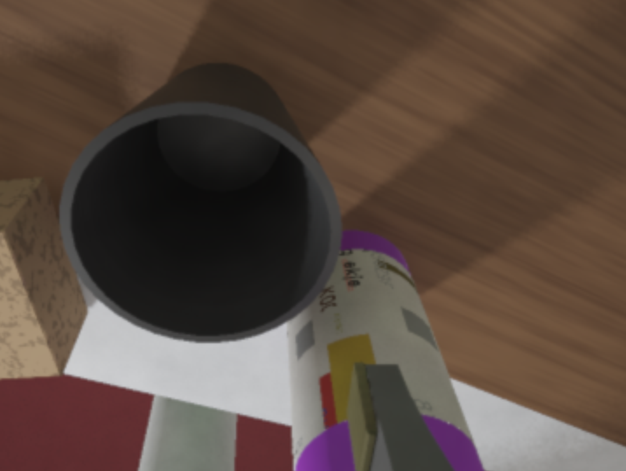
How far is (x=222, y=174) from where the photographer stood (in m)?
0.220

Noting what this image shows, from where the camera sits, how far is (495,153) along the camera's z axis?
0.755 ft

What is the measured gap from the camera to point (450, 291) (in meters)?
0.267

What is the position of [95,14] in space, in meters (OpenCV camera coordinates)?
(-0.077, -0.078, 0.188)

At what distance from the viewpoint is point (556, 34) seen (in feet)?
0.681

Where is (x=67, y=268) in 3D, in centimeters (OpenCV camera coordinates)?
(-11.0, 1.5, 23.4)

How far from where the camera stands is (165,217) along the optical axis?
0.198 m

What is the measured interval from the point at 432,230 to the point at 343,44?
0.090 metres

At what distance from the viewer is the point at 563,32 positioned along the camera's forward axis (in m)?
0.207

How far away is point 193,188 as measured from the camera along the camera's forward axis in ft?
0.723

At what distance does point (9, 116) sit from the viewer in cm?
20.4
